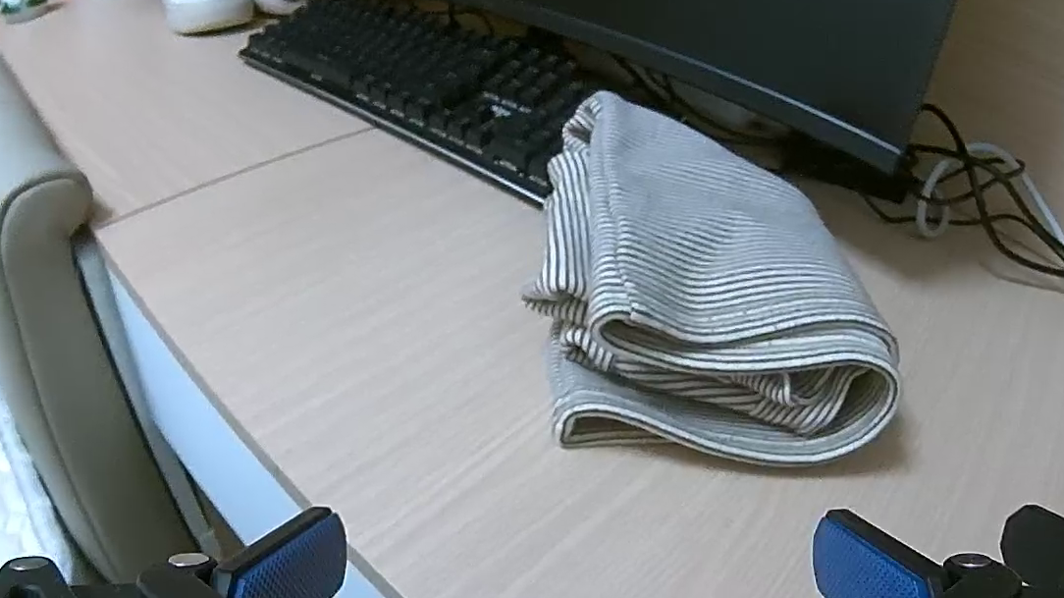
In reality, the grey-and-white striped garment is 15 centimetres wide.
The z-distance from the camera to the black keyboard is 52 centimetres.
